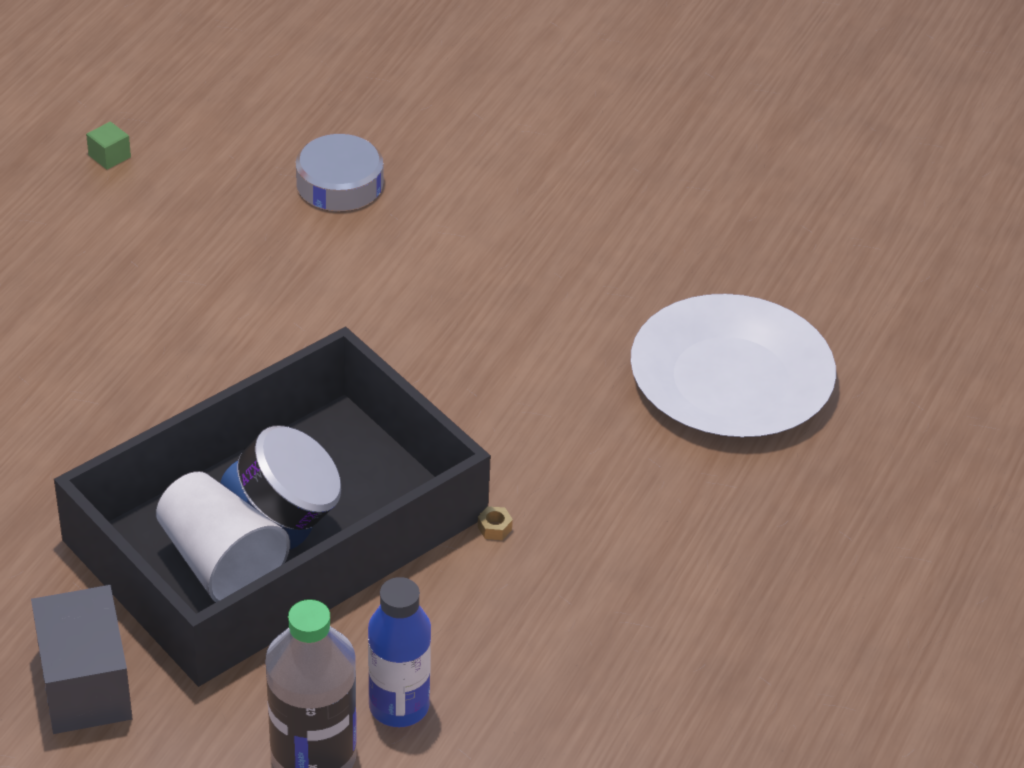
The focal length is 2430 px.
In reality, the can @ (339, 172) is 0.08 meters wide.
The plate measures 0.18 meters across.
The bottle @ (311, 692) lies at roughly 1.79 meters from the camera.
